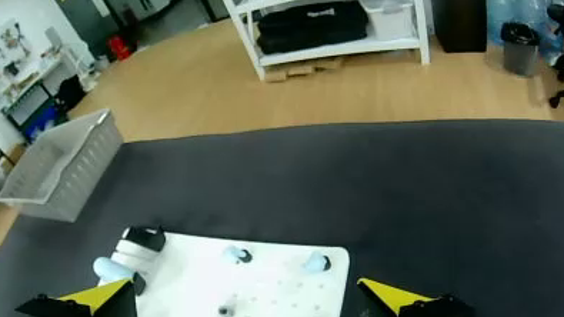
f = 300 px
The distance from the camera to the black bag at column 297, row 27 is 175.9cm.
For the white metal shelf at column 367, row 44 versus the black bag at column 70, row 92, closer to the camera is the white metal shelf.
